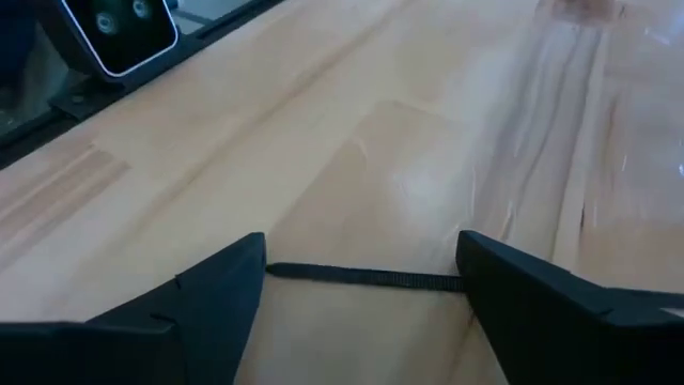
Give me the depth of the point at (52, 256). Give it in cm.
around 10.9 cm
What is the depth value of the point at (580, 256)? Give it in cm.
around 11.0 cm
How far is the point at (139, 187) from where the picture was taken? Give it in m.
around 0.129 m
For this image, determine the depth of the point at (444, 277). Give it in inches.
around 4.2 in
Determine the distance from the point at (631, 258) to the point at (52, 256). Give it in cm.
around 18.7 cm
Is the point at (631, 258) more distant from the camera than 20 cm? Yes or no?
no
